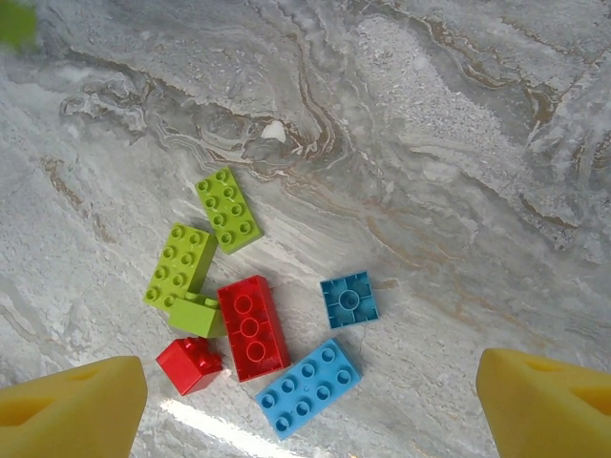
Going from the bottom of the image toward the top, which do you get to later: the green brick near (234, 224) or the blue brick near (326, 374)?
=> the green brick
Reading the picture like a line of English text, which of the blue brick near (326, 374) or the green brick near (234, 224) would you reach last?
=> the blue brick
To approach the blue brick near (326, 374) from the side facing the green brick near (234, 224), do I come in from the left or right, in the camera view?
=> left
